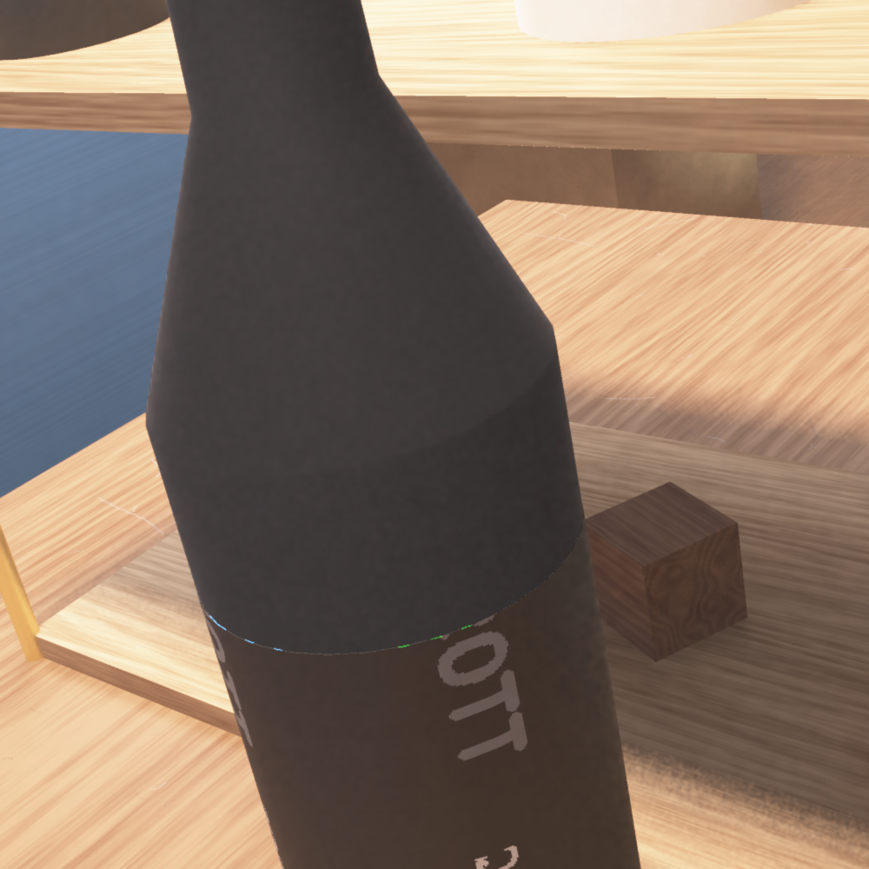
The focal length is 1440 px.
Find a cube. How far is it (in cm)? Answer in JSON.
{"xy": [666, 570], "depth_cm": 44.5}
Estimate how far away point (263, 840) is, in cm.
43.2
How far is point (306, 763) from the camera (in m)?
0.26
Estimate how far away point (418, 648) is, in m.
0.25
